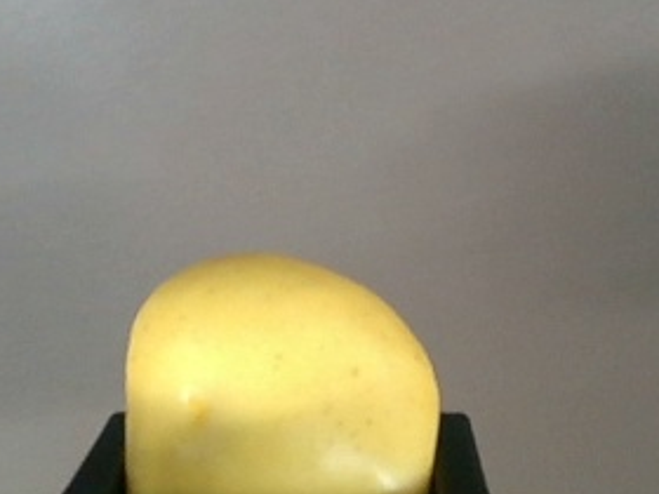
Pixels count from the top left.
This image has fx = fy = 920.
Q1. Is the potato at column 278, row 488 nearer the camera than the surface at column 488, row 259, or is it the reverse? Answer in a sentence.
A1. Between the surface at column 488, row 259 and the potato at column 278, row 488, the nearer to the camera turns out to be the potato at column 278, row 488.

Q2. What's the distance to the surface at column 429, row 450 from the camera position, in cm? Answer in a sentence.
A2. From the viewpoint of this photo, the surface at column 429, row 450 is 13.8 cm away.

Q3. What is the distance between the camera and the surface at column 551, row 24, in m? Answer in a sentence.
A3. Measured from the camera, the surface at column 551, row 24 is 0.332 m away.

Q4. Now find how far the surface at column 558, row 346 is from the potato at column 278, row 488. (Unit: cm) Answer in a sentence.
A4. In the real scene, the potato at column 278, row 488 and the surface at column 558, row 346 are separated by 26.5 cm, point to point.

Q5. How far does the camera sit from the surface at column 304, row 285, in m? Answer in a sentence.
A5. Relative to the camera, the surface at column 304, row 285 sits at a depth of 0.141 m.

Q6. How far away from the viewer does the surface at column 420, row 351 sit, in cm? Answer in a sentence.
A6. The camera is separated from the surface at column 420, row 351 by 14.5 cm.

